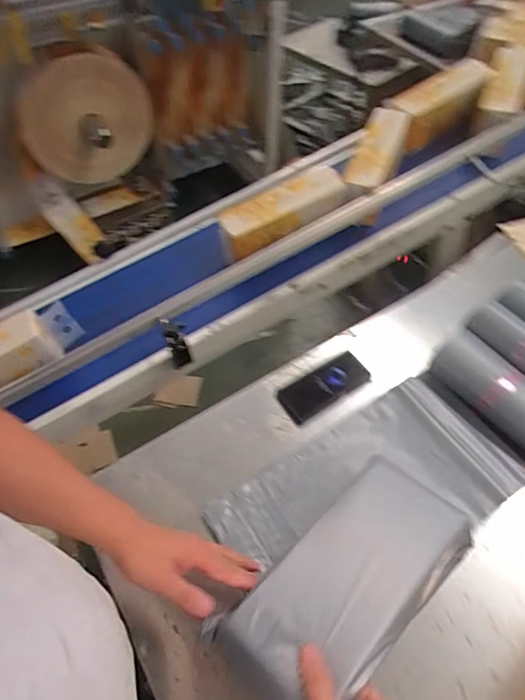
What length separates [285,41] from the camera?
8.003 feet

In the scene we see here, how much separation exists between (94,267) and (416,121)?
97.3 cm

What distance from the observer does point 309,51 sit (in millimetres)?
2372

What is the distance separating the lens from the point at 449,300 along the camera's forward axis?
908mm

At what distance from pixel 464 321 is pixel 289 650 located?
631 millimetres

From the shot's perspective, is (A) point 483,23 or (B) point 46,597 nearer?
(B) point 46,597

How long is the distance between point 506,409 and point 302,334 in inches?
48.57

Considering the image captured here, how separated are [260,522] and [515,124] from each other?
1.19 m

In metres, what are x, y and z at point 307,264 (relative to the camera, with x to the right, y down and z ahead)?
(0.110, -0.212, 1.134)

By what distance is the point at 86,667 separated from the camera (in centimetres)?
33.6

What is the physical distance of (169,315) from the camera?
1.02 m

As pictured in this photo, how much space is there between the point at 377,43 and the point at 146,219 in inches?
48.03

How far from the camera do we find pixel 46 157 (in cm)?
180.2

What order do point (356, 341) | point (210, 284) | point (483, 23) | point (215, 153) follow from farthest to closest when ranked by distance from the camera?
1. point (215, 153)
2. point (483, 23)
3. point (210, 284)
4. point (356, 341)

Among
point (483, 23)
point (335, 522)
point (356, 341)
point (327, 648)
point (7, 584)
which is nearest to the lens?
point (7, 584)

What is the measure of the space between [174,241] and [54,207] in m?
0.93

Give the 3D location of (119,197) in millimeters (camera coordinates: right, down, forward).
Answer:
(-624, -663, 1966)

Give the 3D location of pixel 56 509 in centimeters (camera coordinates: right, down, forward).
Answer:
(-22.5, 17.4, 50.3)

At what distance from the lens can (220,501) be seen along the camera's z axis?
0.70m

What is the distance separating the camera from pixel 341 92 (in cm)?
248.6

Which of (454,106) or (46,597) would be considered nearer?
(46,597)

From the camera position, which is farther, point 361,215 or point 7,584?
point 361,215

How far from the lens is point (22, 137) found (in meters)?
1.72
